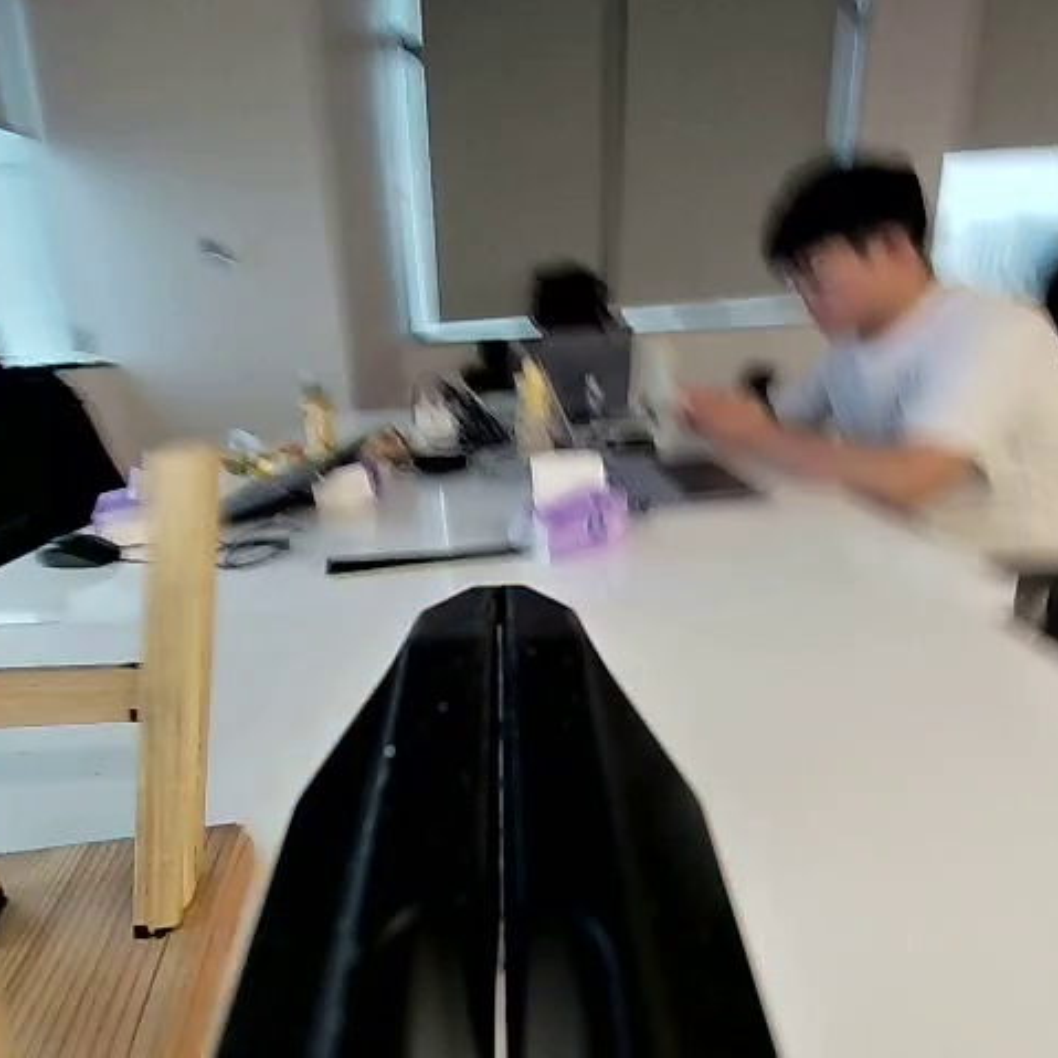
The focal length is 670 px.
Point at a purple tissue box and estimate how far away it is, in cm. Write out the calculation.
Location: (584, 522)
Opposite edges: (537, 533), (627, 512)
Size in pixels = √((627 - 537)² + (533 - 512)²) = 92 px
Real size ≈ 11.4 cm
Distance from the camera = focal length · real size / size in pixels = 670 · 11.4 / 92 = 83.0 cm
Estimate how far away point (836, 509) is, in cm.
90.0
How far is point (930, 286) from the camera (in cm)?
107.4
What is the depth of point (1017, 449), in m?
1.00
